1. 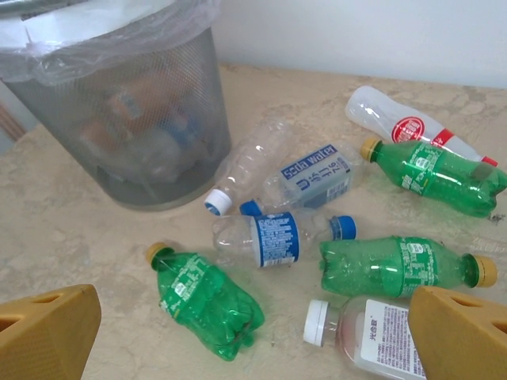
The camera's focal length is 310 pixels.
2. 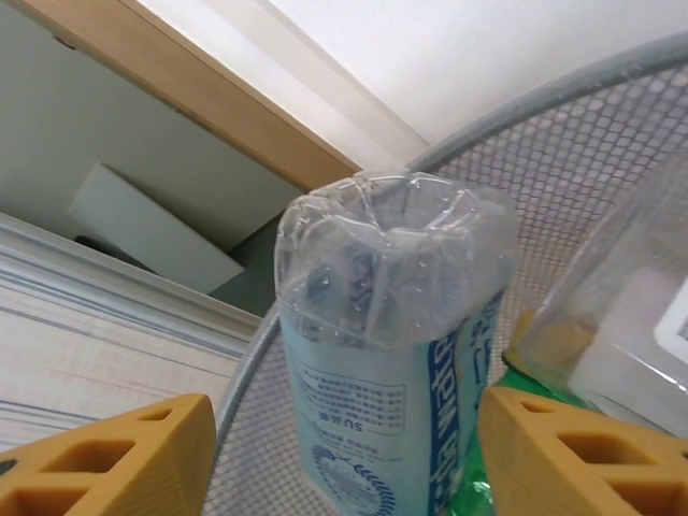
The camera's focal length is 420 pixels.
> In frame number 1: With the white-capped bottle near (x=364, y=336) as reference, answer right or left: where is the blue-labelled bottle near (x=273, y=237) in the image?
Left.
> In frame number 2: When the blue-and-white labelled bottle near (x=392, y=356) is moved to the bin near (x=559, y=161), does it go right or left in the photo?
Right.
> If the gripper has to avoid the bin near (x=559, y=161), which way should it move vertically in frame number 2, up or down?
Down.
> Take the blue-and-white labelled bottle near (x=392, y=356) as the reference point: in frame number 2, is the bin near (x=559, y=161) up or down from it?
Up.
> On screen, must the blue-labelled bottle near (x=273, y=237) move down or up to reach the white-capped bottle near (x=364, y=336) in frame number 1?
Down.
